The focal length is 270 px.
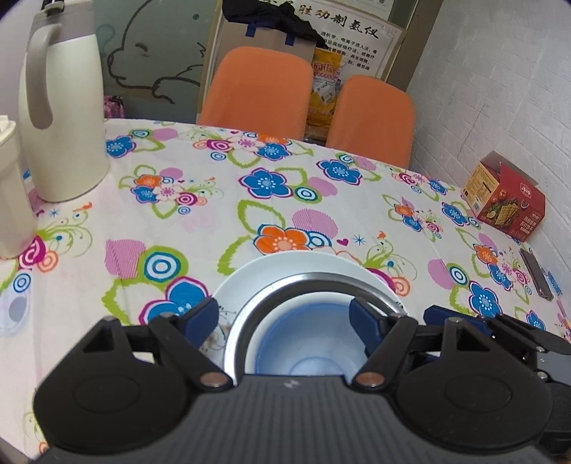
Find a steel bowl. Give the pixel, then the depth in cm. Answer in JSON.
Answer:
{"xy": [314, 280], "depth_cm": 18.3}

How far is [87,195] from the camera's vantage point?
272 mm

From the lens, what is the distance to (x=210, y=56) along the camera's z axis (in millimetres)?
1028

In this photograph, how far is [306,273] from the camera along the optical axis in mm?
185

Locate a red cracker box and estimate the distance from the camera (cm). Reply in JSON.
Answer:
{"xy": [505, 198], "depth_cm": 48.8}

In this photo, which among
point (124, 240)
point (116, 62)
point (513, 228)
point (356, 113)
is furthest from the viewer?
point (116, 62)

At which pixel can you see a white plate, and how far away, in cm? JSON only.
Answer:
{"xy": [250, 277], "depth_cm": 19.1}

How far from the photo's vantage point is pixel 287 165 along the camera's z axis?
0.449 meters

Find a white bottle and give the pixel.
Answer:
(11, 189)

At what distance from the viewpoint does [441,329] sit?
0.289 feet

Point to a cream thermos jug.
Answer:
[61, 118]

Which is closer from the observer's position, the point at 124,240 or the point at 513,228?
the point at 124,240

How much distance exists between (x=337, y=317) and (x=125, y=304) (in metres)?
0.183

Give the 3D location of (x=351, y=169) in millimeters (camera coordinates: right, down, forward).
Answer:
(111, -135, 507)

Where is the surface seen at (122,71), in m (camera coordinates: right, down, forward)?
(-0.982, -0.943, 1.045)

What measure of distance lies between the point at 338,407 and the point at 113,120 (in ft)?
2.038

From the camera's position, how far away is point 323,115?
122.2 cm

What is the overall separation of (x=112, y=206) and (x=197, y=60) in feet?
4.143

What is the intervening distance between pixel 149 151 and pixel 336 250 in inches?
13.27

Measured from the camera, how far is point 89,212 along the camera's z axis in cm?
25.4

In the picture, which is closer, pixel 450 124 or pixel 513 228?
pixel 513 228

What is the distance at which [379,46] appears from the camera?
1075mm
